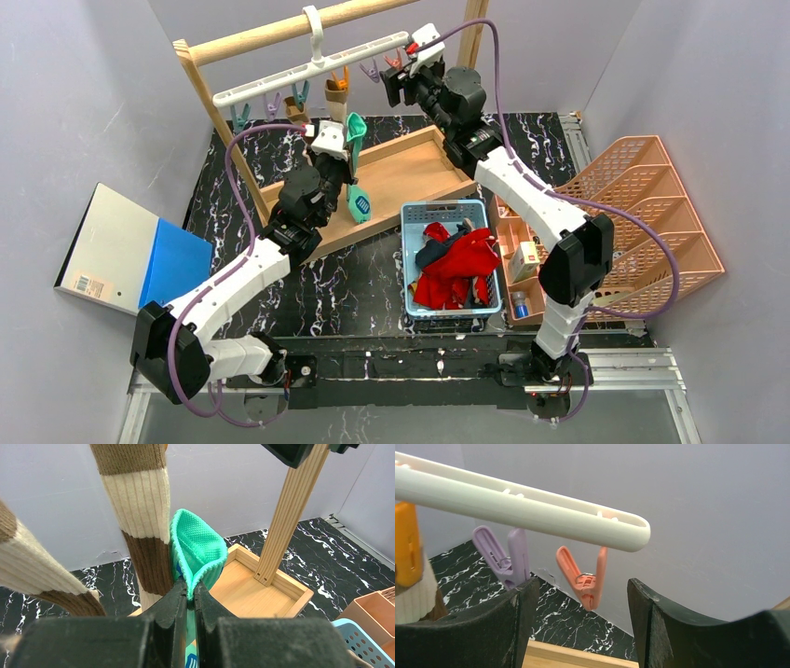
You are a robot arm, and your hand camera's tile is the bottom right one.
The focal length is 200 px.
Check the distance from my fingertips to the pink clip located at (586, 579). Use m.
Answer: 0.005 metres
